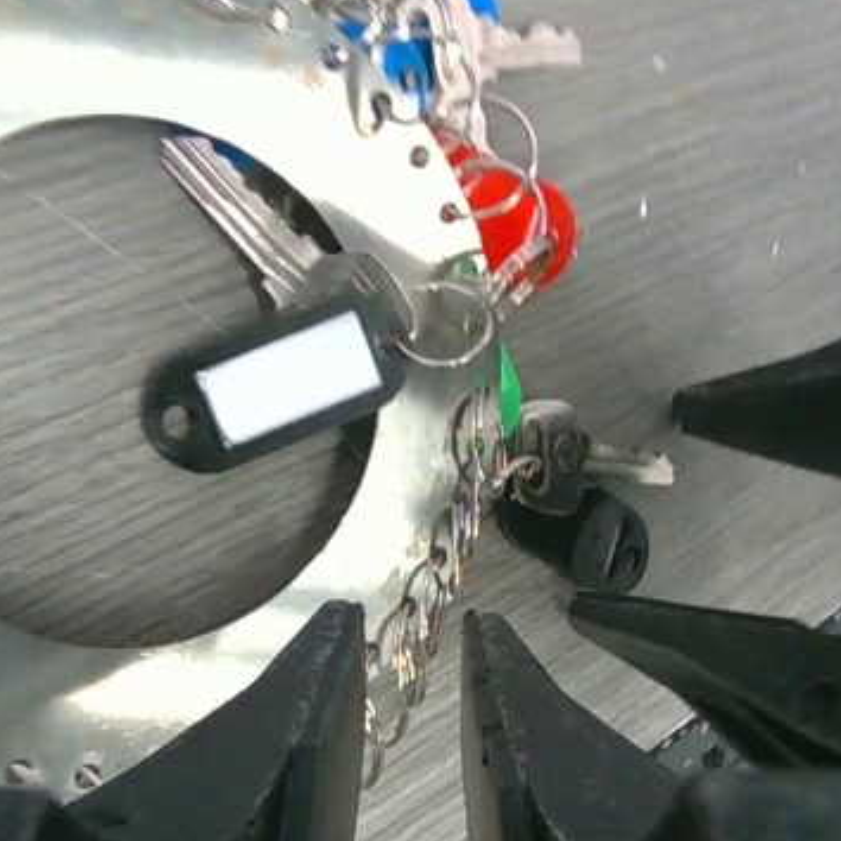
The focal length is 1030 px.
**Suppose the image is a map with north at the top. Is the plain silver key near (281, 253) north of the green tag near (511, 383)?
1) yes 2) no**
1)

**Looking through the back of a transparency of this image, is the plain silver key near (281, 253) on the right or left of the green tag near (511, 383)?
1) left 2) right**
2)

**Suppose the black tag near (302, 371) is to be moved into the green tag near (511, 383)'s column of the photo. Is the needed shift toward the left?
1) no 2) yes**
1)

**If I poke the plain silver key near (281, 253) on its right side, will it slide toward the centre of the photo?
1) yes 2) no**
2)

